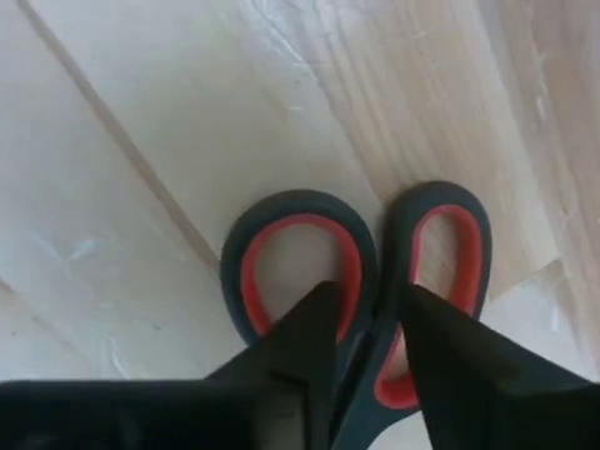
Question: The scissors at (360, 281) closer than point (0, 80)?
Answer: no

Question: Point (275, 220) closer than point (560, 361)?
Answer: yes

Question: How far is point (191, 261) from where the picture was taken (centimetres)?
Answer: roughly 9.5 centimetres

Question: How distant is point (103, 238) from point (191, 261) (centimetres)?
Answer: roughly 1.9 centimetres

